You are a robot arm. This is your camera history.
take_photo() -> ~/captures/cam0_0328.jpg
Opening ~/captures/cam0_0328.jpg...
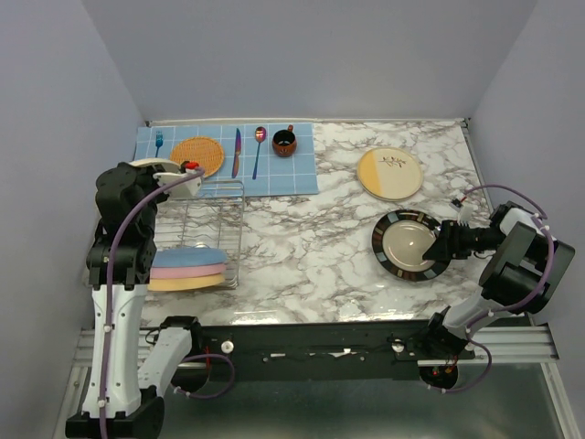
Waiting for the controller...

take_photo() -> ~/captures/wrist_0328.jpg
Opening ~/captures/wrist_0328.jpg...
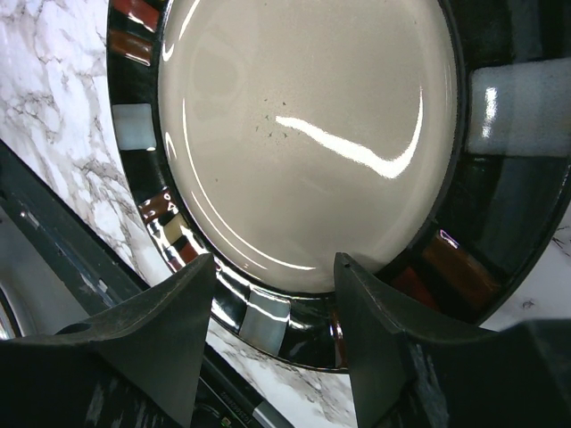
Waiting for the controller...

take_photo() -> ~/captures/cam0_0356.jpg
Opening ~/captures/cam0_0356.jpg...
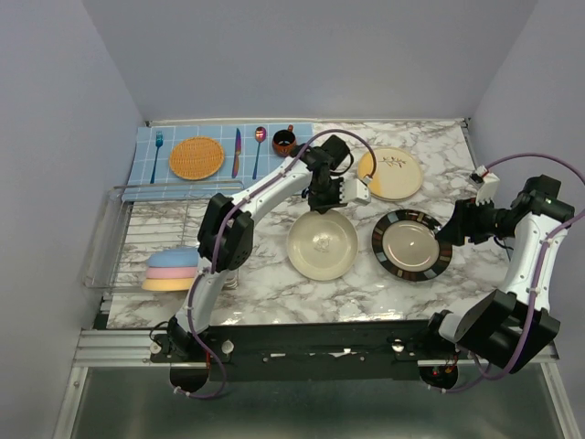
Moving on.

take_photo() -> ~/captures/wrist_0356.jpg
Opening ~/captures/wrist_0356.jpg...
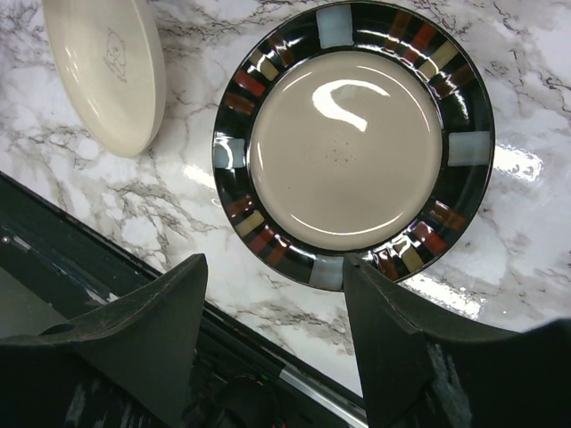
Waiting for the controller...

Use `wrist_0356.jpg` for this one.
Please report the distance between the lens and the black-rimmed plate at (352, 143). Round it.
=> 11 in
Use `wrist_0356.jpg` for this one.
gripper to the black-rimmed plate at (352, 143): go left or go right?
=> right
